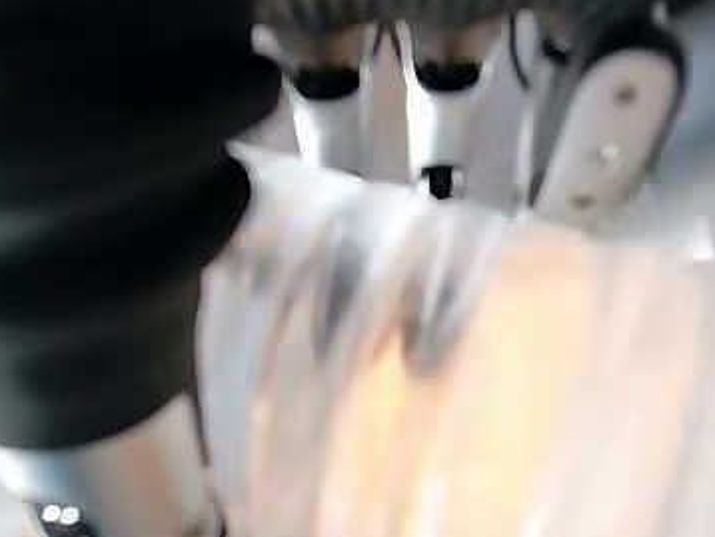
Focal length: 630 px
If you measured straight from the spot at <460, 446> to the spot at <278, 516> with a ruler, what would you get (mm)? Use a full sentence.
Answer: The distance separating the spot at <460, 446> and the spot at <278, 516> is roughly 31 millimetres.
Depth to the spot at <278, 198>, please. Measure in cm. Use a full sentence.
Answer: The spot at <278, 198> has a depth from the camera of 10.3 centimetres.
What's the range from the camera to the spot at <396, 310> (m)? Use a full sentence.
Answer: The spot at <396, 310> is at a depth of 0.093 metres.
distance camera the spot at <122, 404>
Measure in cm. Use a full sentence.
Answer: The spot at <122, 404> appears at a camera distance of 6.7 centimetres.
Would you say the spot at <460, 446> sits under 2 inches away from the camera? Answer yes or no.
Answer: No.
